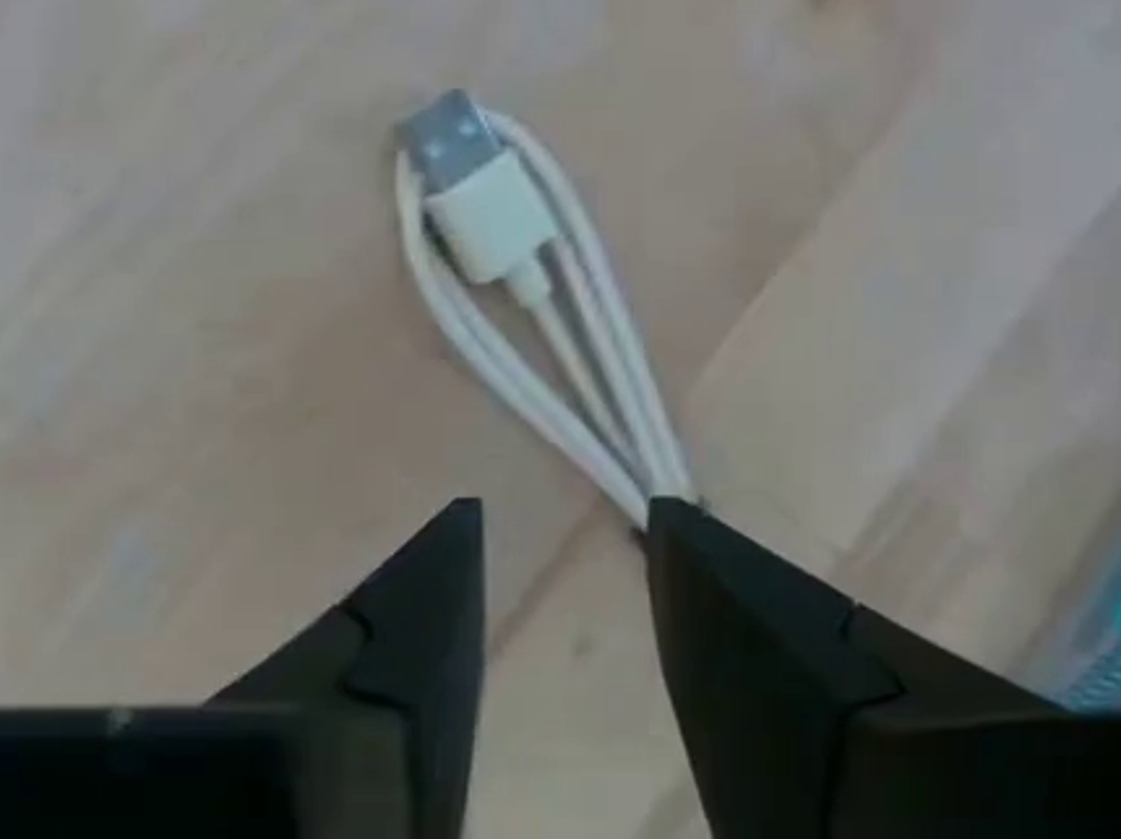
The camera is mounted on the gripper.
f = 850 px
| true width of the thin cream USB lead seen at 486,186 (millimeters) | 29 |
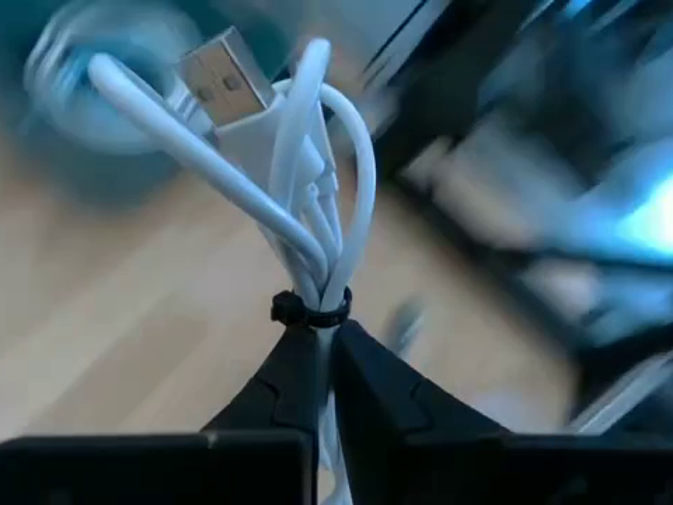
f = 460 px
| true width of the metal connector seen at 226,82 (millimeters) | 14 |
